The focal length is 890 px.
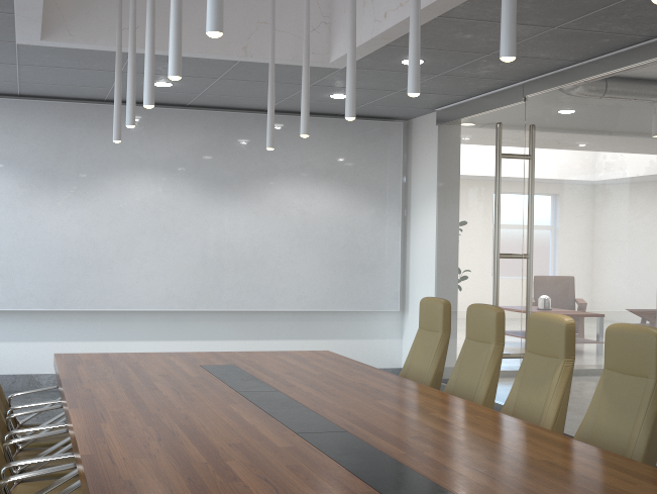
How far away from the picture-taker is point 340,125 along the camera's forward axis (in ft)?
37.8

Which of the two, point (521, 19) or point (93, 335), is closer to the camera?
point (521, 19)

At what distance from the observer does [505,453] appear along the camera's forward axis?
13.1ft

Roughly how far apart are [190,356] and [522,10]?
361cm

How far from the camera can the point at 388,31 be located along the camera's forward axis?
23.3ft

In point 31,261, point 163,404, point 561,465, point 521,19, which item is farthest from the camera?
point 31,261

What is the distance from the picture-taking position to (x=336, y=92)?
32.6 feet

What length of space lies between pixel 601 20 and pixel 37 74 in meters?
5.49

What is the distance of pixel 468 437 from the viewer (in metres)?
4.28

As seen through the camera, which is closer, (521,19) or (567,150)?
(521,19)

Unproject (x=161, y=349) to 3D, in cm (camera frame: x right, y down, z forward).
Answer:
(-207, 127, 1100)

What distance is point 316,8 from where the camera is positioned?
8266 mm

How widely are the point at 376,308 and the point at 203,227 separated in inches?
99.1

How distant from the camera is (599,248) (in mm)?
8016

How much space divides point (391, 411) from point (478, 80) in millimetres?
5115

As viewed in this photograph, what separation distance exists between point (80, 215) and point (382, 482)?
308 inches

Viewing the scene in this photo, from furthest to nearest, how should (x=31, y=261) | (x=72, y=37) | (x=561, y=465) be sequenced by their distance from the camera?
1. (x=31, y=261)
2. (x=72, y=37)
3. (x=561, y=465)

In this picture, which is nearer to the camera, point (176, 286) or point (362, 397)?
point (362, 397)

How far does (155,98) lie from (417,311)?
4.26 meters

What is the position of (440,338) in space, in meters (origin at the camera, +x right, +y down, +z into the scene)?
(0.85, 0.70, 6.92)

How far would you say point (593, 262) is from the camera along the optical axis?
810 cm

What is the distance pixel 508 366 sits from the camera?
9.44 metres

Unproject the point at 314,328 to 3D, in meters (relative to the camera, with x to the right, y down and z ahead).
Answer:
(-0.19, 1.06, 11.65)
